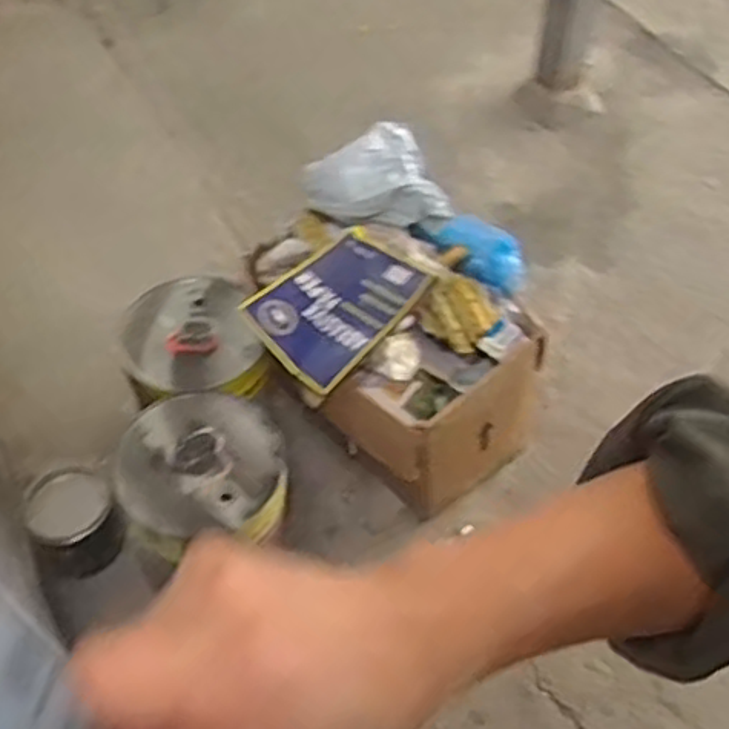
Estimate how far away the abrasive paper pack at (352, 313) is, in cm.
152.9
